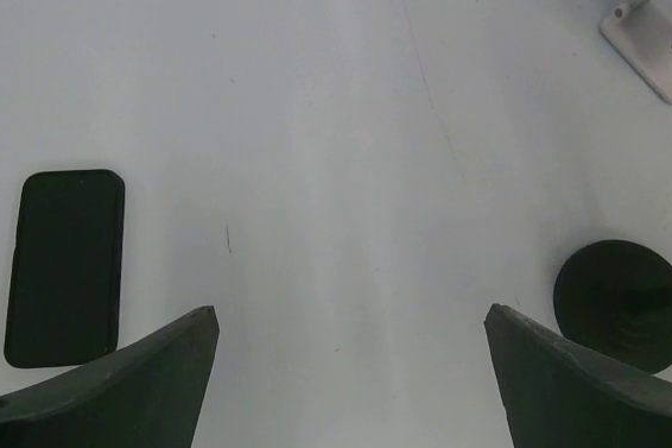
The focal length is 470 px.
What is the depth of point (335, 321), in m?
0.36
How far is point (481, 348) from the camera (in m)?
0.37
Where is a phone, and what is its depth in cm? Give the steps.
Pixel: (63, 309)
Edge pixels: (60, 365), (69, 171)
Apparent size = sqrt((69 - 60)^2 + (365 - 171)^2) = 194 px
True size: about 15.0 cm
Depth = focal length * true size / apparent size = 470 * 15.0 / 194 = 36.3 cm
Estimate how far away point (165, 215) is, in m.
0.38
